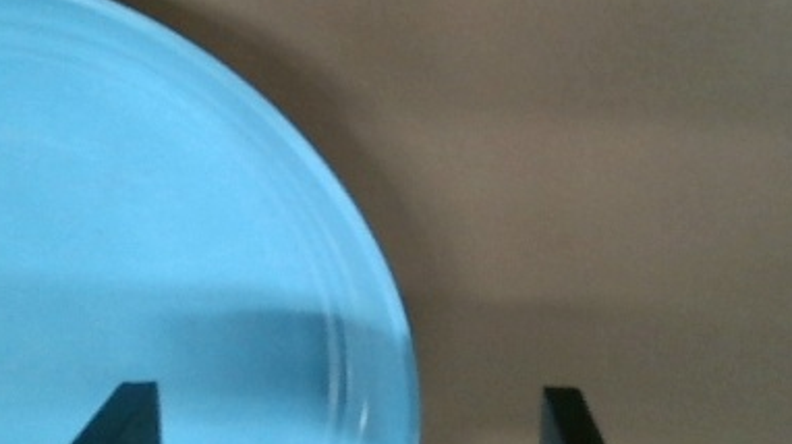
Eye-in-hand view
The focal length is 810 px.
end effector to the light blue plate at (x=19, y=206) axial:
0.021 meters
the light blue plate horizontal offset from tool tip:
0.077 meters to the left
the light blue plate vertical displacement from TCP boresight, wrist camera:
0.039 meters up
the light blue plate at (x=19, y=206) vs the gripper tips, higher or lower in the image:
higher
